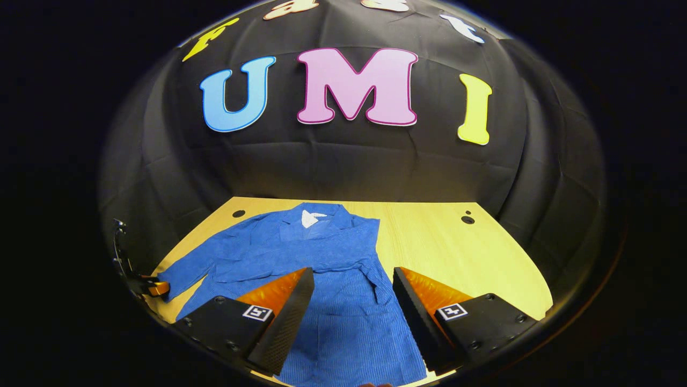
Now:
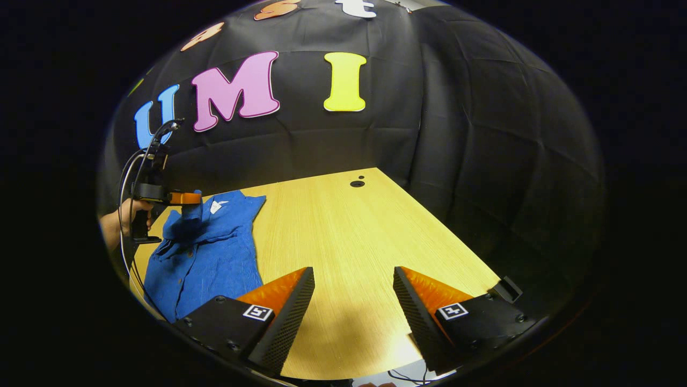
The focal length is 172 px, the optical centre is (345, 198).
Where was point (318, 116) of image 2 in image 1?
[448, 142]
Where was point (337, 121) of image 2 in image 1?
[463, 151]
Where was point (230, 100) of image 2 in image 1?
[356, 95]
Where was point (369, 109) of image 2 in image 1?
[490, 145]
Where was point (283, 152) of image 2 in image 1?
[403, 171]
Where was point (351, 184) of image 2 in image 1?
[462, 219]
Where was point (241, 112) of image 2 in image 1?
[369, 114]
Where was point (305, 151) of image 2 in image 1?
[426, 175]
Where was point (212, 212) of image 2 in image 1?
[306, 225]
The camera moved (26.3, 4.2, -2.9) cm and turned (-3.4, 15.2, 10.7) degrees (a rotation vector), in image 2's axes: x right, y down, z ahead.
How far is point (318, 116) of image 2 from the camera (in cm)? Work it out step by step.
In image 1: (448, 142)
Lens distortion: too large to triangulate
Depth by eye ≈ 55.3 cm
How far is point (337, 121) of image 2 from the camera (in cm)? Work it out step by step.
In image 1: (463, 151)
Lens distortion: too large to triangulate
Depth by eye ≈ 58.2 cm
